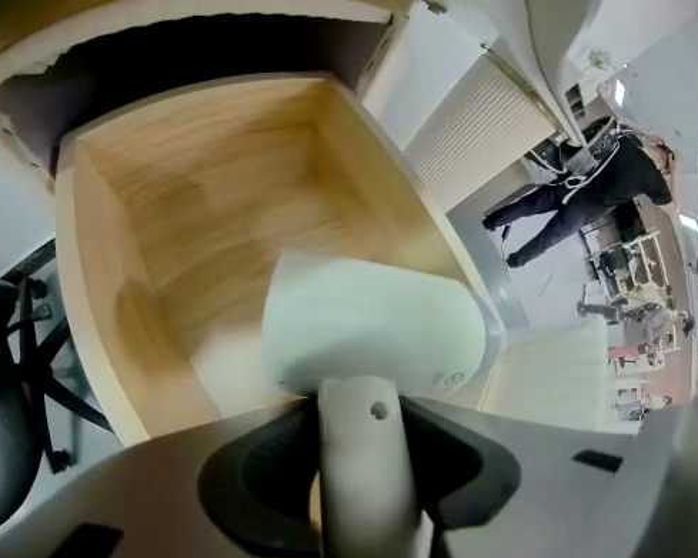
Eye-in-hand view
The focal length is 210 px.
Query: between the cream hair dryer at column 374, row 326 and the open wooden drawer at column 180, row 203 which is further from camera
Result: The more distant is the open wooden drawer.
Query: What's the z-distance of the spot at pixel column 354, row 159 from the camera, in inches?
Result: 7.5 inches, roughly.
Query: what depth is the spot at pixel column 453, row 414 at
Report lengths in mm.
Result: It's roughly 67 millimetres from the lens.
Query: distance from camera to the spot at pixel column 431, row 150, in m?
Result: Close to 0.576 metres.
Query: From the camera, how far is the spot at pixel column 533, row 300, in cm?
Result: It's 135.9 centimetres away.
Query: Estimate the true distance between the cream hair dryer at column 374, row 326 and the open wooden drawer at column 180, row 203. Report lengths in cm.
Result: Roughly 23.2 centimetres.
